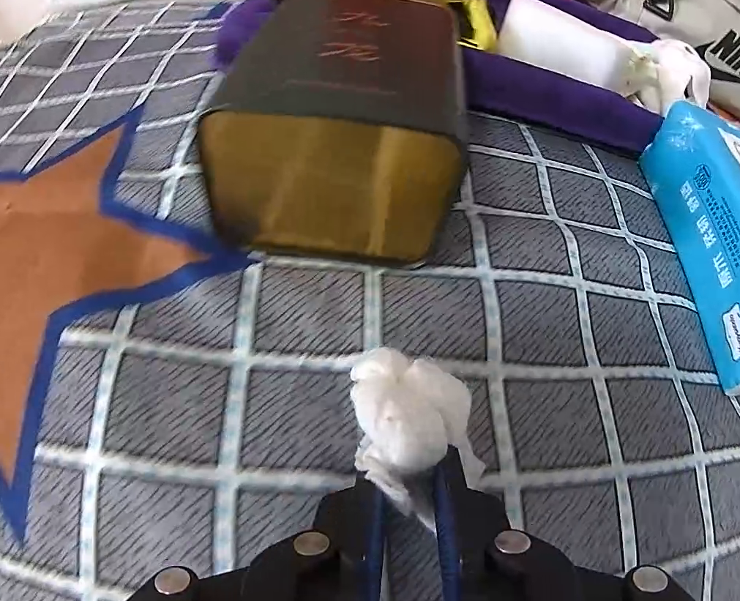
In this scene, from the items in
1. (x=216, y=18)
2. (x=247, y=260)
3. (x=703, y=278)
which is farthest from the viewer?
(x=216, y=18)

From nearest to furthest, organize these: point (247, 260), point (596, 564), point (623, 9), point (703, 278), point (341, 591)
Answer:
point (341, 591), point (596, 564), point (247, 260), point (703, 278), point (623, 9)

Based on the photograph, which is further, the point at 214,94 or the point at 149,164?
the point at 149,164

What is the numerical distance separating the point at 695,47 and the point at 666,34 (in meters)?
0.037

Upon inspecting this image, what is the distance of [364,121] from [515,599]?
11.4cm

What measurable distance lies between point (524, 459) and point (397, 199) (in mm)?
91

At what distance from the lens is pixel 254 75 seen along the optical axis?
12.1 centimetres

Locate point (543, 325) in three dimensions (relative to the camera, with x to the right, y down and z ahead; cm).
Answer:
(6.5, 0.9, 15.9)

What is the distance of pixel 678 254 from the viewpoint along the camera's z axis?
20.1 centimetres

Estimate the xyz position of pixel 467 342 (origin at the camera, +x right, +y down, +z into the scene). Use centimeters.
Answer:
(3.3, 1.4, 15.1)

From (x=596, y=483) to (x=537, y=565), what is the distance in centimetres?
8.0

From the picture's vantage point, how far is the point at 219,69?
216 millimetres

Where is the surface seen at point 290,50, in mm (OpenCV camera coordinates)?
(-27, -82, 130)

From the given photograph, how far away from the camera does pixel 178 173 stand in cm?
17.3

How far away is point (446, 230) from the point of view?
177 mm

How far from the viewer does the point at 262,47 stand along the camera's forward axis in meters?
0.132

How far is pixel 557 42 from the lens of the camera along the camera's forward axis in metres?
0.224

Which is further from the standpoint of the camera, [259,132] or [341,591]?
[259,132]

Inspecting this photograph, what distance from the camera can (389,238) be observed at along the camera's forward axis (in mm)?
152

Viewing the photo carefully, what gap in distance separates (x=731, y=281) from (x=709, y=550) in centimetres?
11.9

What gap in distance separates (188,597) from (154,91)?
0.237m

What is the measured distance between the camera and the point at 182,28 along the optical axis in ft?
0.827

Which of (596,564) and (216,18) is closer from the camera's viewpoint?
(596,564)
